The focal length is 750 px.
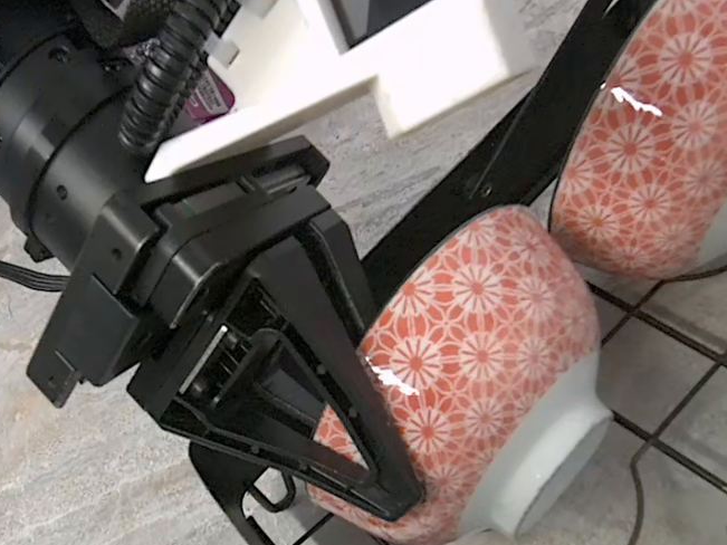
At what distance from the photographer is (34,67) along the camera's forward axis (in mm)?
210

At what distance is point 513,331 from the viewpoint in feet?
0.716

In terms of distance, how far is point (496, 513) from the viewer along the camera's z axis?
0.228 metres

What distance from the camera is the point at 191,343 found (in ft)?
0.676

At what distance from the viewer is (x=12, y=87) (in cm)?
20.9

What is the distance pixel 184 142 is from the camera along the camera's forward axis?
0.621ft

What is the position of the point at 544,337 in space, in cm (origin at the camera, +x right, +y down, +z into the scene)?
(5.0, 1.9, 22.1)

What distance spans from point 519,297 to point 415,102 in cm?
7.0

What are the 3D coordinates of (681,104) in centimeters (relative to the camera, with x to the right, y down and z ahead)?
(9.5, -4.5, 25.0)

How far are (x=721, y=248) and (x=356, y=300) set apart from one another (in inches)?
5.39

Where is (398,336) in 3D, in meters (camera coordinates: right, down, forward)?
(0.008, 0.018, 0.215)

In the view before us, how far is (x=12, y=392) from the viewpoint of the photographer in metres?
0.422

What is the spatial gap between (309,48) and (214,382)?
0.090 metres

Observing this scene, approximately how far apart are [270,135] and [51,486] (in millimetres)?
267

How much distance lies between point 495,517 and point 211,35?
0.497ft

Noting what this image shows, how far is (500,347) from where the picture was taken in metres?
0.217

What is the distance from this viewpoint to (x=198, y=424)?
0.724 ft

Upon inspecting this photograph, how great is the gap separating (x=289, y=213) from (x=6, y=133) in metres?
0.082
